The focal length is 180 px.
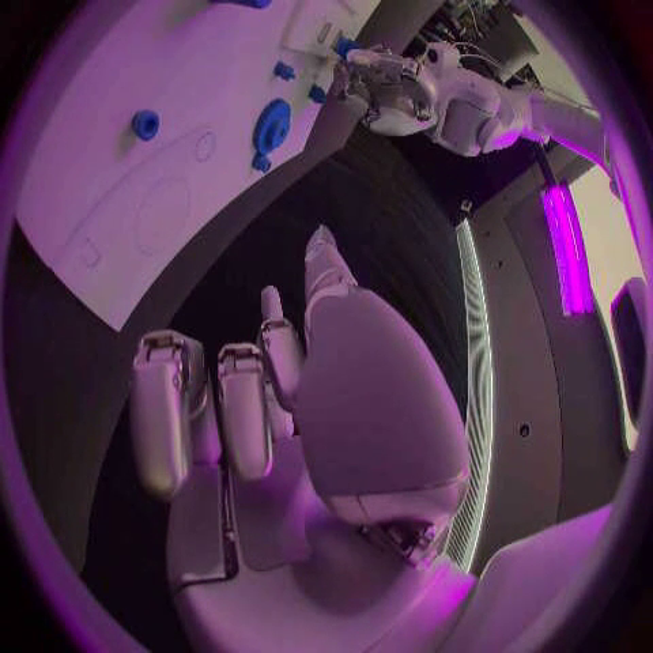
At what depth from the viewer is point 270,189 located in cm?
32.0

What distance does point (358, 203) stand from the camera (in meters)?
1.037

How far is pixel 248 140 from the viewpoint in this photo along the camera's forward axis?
16.2 cm

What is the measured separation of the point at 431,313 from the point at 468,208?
215.6 centimetres

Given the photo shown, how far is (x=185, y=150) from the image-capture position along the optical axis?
9.8 cm

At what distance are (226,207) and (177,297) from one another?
129 millimetres

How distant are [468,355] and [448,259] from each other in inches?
31.39

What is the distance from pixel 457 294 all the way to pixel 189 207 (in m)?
1.842

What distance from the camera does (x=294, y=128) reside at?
0.743ft

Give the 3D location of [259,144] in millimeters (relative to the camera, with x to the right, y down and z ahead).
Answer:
(-75, -174, 170)

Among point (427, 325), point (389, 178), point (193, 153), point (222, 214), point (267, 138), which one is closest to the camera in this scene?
point (193, 153)

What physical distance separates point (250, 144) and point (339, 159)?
1.241m

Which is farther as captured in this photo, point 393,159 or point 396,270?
point 393,159

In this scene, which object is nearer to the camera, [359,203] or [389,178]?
[359,203]

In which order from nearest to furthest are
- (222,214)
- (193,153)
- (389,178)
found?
(193,153) → (222,214) → (389,178)

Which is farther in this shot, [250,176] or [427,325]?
[427,325]

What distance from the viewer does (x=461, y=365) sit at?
109.4 cm

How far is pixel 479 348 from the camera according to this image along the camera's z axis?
3.790 ft

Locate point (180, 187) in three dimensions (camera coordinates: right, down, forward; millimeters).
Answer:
(-128, -101, 117)

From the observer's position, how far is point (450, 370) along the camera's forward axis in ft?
3.301

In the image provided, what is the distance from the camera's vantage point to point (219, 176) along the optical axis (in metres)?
0.161

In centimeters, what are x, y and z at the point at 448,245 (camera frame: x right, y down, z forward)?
(137.5, -70.4, 163.7)

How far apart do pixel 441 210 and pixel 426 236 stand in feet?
3.518
